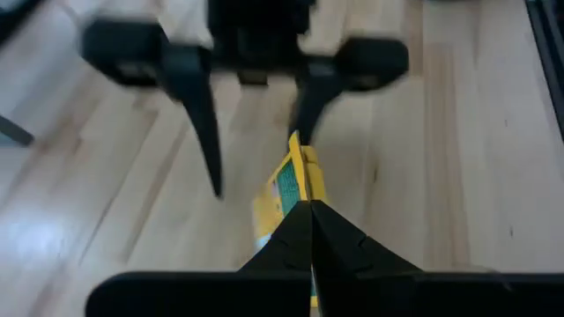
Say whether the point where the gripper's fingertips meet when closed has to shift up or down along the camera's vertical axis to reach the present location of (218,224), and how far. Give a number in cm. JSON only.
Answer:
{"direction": "down", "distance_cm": 3.2}

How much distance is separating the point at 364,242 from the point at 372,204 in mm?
152

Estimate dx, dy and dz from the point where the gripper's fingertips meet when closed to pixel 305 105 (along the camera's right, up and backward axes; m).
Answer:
(0.003, 0.053, -0.064)

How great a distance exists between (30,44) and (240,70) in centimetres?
46.3

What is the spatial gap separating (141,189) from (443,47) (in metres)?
0.322

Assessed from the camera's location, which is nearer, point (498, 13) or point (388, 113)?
point (388, 113)

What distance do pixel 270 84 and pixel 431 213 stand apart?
19.2 centimetres

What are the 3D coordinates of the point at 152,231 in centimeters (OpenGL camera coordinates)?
(-11.2, -5.9, -23.9)

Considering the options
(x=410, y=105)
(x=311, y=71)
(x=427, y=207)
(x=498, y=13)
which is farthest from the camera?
(x=498, y=13)

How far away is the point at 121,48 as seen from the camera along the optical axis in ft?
0.486

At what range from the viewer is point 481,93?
0.245 meters

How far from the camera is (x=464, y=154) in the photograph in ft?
0.726

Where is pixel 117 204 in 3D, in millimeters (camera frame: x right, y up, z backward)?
(-152, -39, -259)

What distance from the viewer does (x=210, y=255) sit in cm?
22.0

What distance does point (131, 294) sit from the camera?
0.116 feet

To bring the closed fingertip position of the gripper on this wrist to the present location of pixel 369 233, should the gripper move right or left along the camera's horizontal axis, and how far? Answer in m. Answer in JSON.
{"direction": "right", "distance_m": 0.052}

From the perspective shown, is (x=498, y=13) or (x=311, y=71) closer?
(x=311, y=71)

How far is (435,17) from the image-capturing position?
30.2 centimetres

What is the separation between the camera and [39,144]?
0.319m

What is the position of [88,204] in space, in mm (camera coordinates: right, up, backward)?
(-184, -40, -265)

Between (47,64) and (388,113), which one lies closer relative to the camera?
(388,113)

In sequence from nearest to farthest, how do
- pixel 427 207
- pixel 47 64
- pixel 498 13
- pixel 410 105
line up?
pixel 427 207
pixel 410 105
pixel 498 13
pixel 47 64

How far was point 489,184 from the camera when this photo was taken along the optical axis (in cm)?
20.7

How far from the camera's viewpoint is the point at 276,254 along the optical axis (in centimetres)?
6.5

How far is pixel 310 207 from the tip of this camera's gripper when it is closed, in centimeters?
1.1

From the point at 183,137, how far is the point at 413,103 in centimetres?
22.0

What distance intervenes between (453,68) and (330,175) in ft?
0.520
